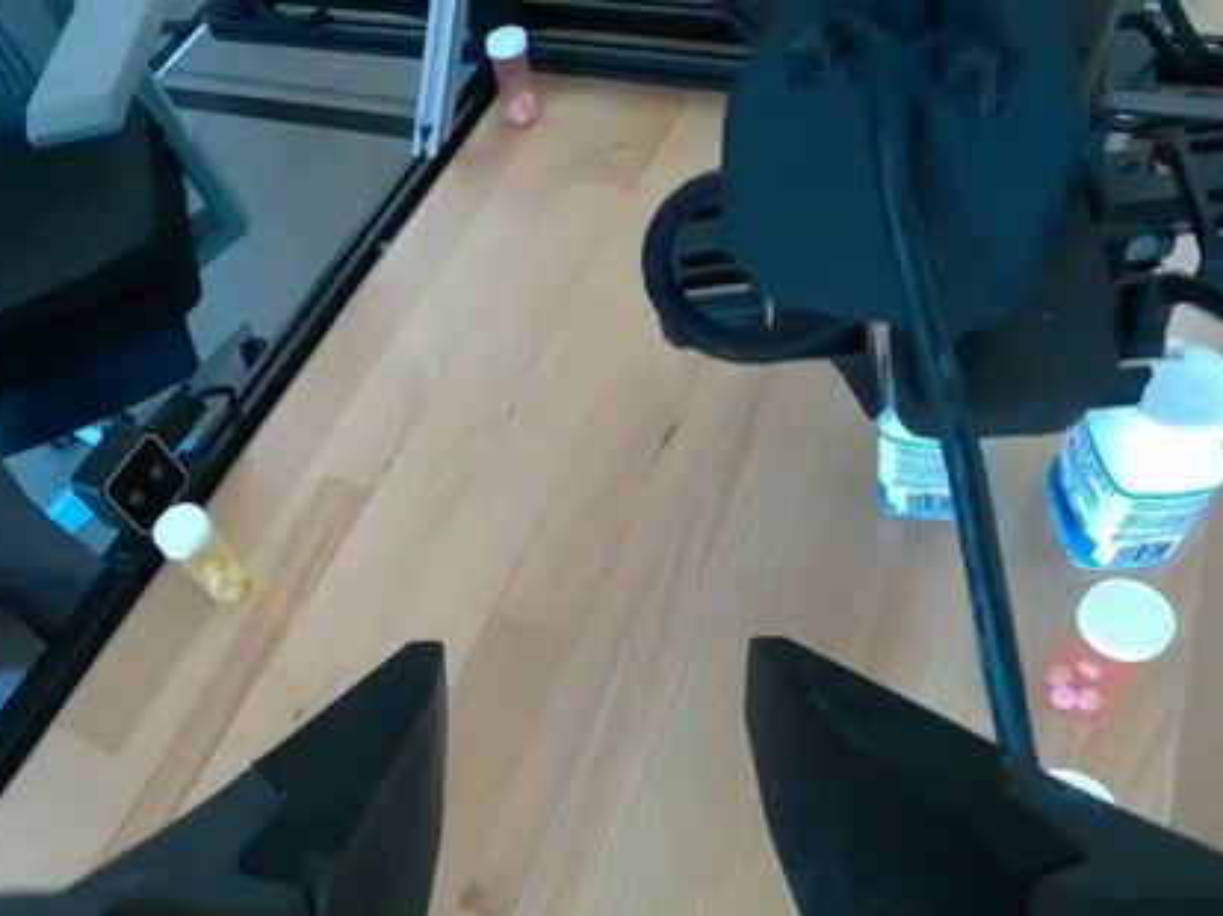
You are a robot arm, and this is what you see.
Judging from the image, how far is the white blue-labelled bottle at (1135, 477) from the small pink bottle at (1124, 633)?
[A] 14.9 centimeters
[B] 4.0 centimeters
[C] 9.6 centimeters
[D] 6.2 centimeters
D
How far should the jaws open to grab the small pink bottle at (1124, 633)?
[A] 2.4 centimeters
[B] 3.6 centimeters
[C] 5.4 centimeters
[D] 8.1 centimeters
A
